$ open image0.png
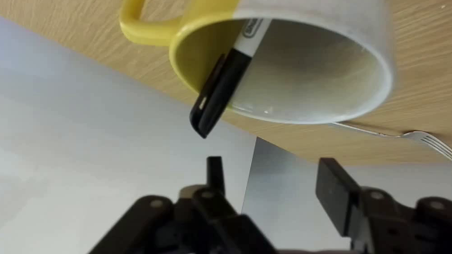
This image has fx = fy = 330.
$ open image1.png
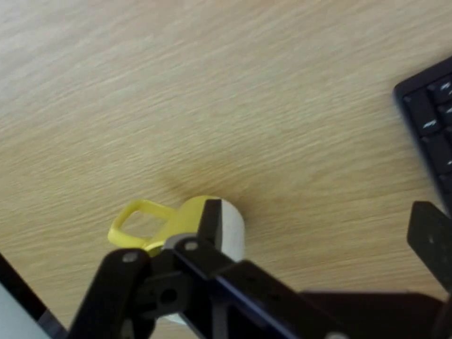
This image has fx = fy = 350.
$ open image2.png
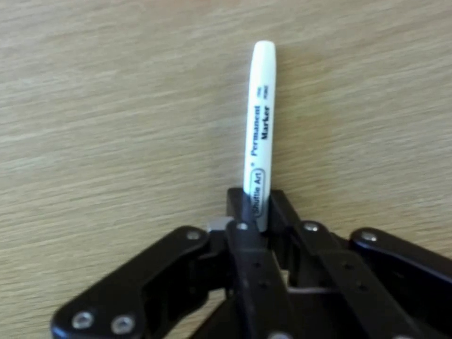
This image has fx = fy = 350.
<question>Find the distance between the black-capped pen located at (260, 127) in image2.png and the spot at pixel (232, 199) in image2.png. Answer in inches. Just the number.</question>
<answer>1.4</answer>
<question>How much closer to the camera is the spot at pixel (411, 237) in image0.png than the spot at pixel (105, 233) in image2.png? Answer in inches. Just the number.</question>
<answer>2.9</answer>
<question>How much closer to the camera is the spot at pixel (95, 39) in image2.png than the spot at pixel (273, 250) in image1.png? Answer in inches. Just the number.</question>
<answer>9.7</answer>
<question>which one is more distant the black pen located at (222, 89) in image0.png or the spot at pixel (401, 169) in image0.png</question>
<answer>spot at pixel (401, 169) in image0.png</answer>
